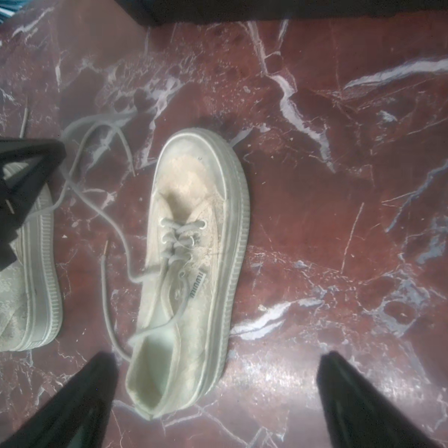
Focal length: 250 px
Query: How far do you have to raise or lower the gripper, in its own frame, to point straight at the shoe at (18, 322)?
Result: Go 0.159 m down.
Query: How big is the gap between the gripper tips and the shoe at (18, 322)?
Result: I estimate 0.337 m.
